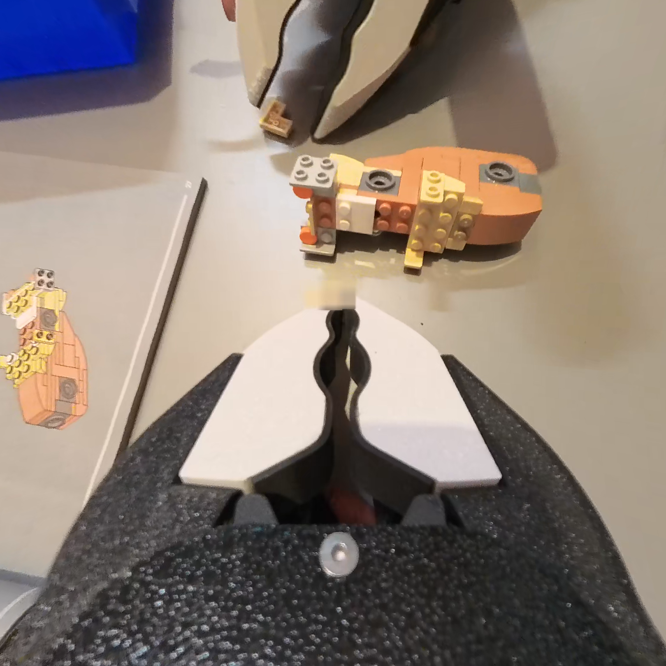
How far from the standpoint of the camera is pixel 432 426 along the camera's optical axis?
0.240 feet

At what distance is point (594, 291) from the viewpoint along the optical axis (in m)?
0.141

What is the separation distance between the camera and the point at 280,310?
0.496ft

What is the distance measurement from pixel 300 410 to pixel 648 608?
14.7cm

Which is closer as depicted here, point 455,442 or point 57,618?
point 57,618

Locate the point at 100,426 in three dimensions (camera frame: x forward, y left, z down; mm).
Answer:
(143, 97, 39)

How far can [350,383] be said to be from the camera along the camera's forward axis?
0.465ft

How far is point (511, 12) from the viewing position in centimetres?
18.0

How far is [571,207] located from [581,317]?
5.4 cm

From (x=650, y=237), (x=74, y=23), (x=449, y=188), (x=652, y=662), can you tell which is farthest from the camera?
(x=74, y=23)

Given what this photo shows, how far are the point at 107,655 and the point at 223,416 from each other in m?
0.041

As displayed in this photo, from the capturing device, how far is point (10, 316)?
0.158m

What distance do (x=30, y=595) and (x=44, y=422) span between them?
6.1 cm

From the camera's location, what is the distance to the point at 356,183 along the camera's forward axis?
134 mm

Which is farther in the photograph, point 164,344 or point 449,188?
point 164,344

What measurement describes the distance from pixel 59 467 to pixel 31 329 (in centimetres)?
6.4

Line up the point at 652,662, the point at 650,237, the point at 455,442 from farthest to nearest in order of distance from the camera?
the point at 650,237
the point at 455,442
the point at 652,662

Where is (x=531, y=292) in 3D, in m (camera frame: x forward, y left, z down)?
(0.144, -0.088, -0.018)

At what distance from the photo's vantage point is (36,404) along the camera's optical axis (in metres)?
0.147

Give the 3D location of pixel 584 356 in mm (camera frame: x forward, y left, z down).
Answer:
(136, -106, 10)

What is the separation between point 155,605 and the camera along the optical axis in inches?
1.78

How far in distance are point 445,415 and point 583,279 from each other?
117 mm

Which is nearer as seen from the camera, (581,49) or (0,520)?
(0,520)
